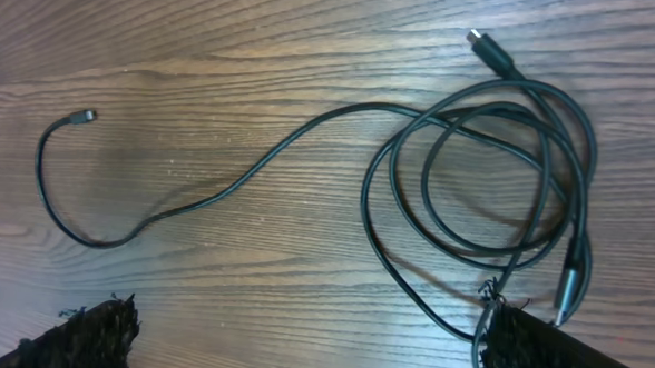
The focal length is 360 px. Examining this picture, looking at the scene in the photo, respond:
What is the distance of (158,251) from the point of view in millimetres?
347

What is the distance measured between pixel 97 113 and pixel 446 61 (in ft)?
1.01

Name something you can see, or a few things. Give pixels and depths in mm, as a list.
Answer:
- coil [485,180]: 230 mm

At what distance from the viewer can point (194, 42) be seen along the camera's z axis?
0.28m

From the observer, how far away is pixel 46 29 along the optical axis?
32.6 centimetres

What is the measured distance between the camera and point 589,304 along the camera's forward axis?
0.23 metres

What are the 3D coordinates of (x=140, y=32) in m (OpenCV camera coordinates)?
(-0.153, -0.125, 0.291)

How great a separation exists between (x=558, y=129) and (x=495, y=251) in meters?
0.08

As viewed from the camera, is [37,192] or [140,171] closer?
[140,171]

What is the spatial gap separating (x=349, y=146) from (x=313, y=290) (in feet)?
0.41

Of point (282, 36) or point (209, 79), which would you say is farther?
point (209, 79)

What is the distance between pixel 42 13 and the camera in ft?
1.06

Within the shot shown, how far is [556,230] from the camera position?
0.701 ft

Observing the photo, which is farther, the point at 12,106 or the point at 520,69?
the point at 12,106

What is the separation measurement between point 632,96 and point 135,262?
0.42 meters

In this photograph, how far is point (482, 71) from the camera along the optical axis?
216 millimetres

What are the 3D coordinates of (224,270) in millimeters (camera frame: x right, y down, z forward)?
(-94, 79, 324)

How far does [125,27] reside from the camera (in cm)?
29.5
